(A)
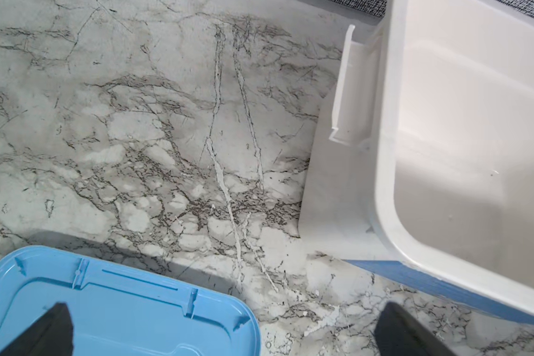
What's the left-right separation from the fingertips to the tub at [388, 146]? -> 10.5 cm to the right
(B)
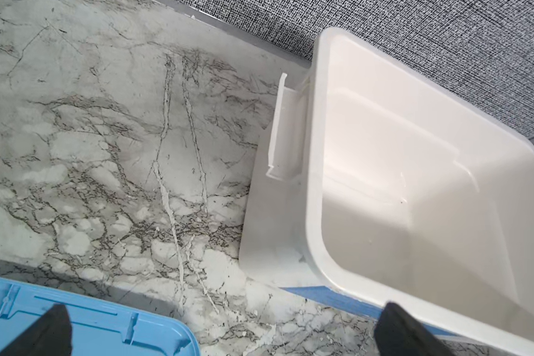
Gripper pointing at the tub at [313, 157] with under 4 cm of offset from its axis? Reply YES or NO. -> NO
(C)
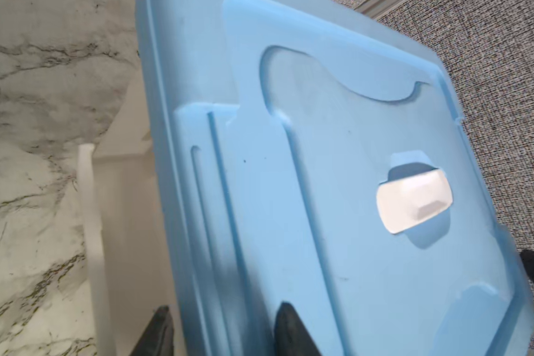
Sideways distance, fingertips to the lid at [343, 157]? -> 6.3 cm to the right
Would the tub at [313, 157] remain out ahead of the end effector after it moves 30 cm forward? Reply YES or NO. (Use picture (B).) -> NO
